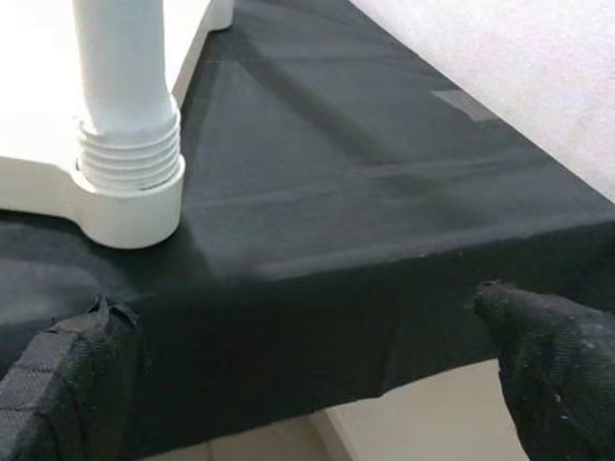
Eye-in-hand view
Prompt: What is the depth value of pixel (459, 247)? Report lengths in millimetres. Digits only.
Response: 325

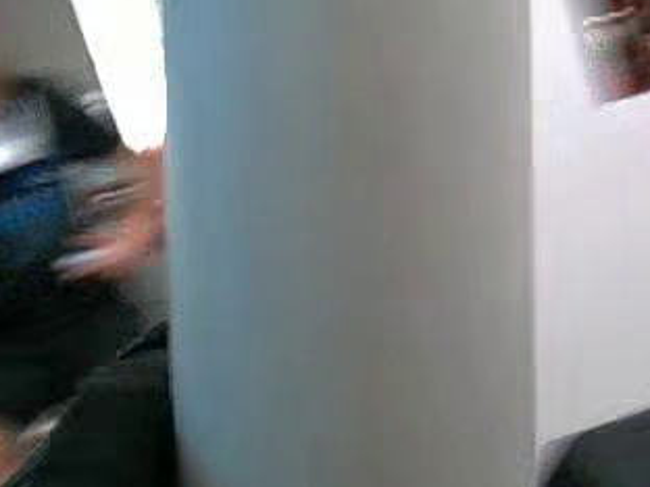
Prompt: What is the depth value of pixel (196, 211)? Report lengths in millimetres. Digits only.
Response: 72

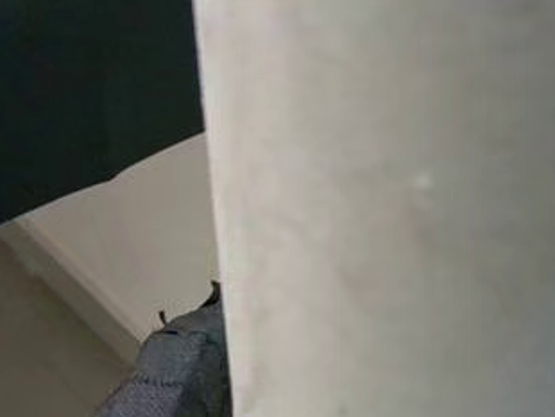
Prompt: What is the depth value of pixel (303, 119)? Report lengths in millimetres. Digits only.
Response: 47

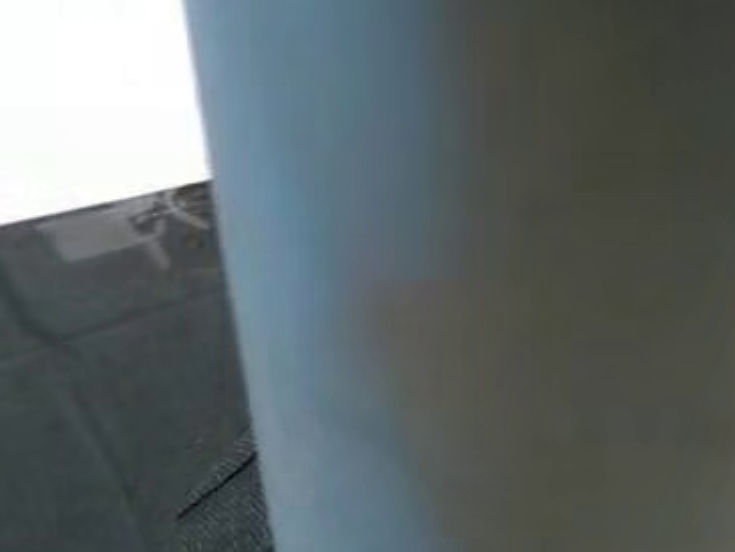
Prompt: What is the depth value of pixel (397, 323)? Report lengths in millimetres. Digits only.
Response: 49

